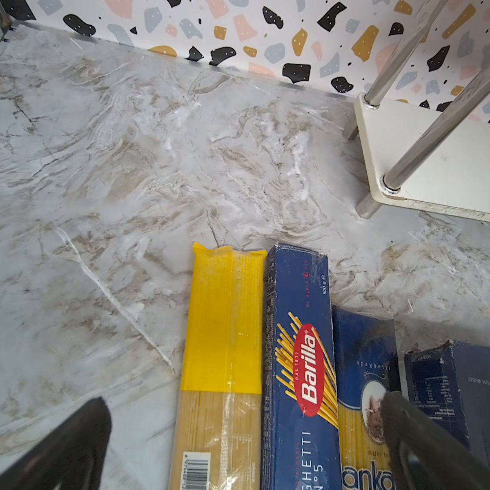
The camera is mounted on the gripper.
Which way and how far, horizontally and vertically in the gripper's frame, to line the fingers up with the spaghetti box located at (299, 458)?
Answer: The in-plane displacement from the gripper axis to the spaghetti box located at (299, 458) amounts to 0.046 m to the right and 0.172 m down.
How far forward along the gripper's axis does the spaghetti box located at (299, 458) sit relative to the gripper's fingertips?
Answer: The spaghetti box located at (299, 458) is 0.079 m ahead.
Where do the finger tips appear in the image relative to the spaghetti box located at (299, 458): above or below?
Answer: In the image, the finger tips are above the spaghetti box located at (299, 458).
